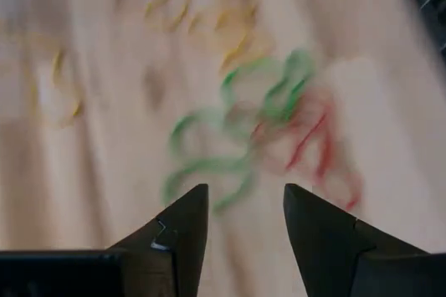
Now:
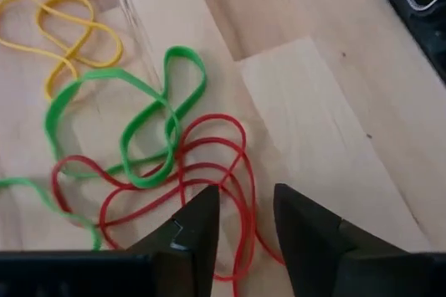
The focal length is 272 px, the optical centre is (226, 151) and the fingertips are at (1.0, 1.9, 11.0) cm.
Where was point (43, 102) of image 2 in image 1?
[219, 76]
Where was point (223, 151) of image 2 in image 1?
[317, 111]
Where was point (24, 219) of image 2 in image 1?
[209, 138]
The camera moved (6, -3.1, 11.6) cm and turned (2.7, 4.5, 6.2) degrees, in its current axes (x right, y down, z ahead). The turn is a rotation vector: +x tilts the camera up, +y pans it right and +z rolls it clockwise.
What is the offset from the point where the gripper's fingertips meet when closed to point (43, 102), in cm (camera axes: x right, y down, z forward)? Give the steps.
Same point in image 1: (219, 76)
Lens distortion: small
Corrected for the turn = (219, 76) rotated by (-2.7, -4.5, -6.2) degrees = (190, 92)
Parallax in x = 190 - 43 = 147 px
Pixels from centre = 190 - 226 = -36 px
Depth = (focal length · move right - pixels from centre · move ahead) / parallax = (272 · 6 - (-36) · 11.6) / 147 = (1632 - (-417.6)) / 147 = 2049.6 / 147 = 13.9 cm
Right of the camera = (x - centre x) · depth / focal length = (43 - 226) · 13.9 / 272 = -9.4 cm
Down from the camera = (y - centre y) · depth / focal length = (102 - 151) · 13.9 / 272 = -2.5 cm
From the fingertips = (right, down, depth) - fingertips = (-9.4, -2.5, 13.9) - (1.0, 1.9, 11.0) = (-10.4, -4.4, 2.9) cm
If I closed now, would that point be between the fingertips? no
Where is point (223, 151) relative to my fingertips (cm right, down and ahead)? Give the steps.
Same point in image 1: (317, 111)
Lens distortion: small
Corrected for the turn = (317, 111) rotated by (-2.7, -4.5, -6.2) degrees = (289, 117)
Parallax in x = 289 - 223 = 66 px
Pixels from centre = 289 - 226 = 63 px
Depth = (focal length · move right - pixels from centre · move ahead) / parallax = (272 · 6 - 63 · 11.6) / 66 = (1632 - 730.8) / 66 = 901.2 / 66 = 13.7 cm
Right of the camera = (x - centre x) · depth / focal length = (223 - 226) · 13.7 / 272 = -0.2 cm
Down from the camera = (y - centre y) · depth / focal length = (151 - 151) · 13.7 / 272 = 0.0 cm
From the fingertips = (right, down, depth) - fingertips = (-0.2, 0.0, 13.7) - (1.0, 1.9, 11.0) = (-1.2, -1.9, 2.7) cm
If I closed now, would that point be between the fingertips? no
